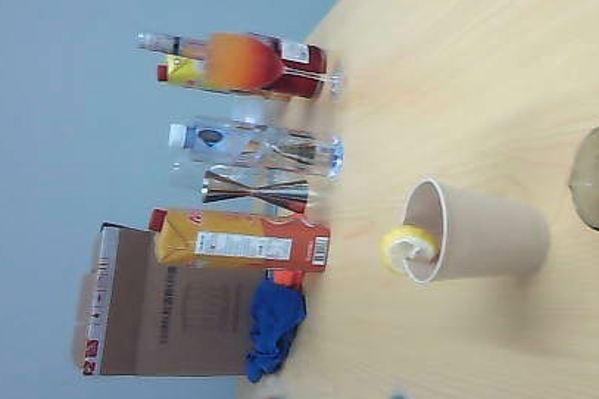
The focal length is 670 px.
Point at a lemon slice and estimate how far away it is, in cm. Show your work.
Location: (406, 245)
Endpoints: (383, 256), (435, 238)
Size in the image = sqrt((435 - 383)^2 + (256 - 238)^2) = 55 px
Real size: about 4.2 cm
Depth = focal length * real size / size in the image = 670 * 4.2 / 55 = 51.2 cm
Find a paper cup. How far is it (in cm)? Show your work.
Location: (487, 234)
Endpoints: (426, 230), (547, 222)
Size in the image = sqrt((547 - 426)^2 + (230 - 222)^2) = 121 px
Real size: about 9.2 cm
Depth = focal length * real size / size in the image = 670 * 9.2 / 121 = 50.9 cm
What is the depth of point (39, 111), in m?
1.847
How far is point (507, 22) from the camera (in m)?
0.600
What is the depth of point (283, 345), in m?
1.069
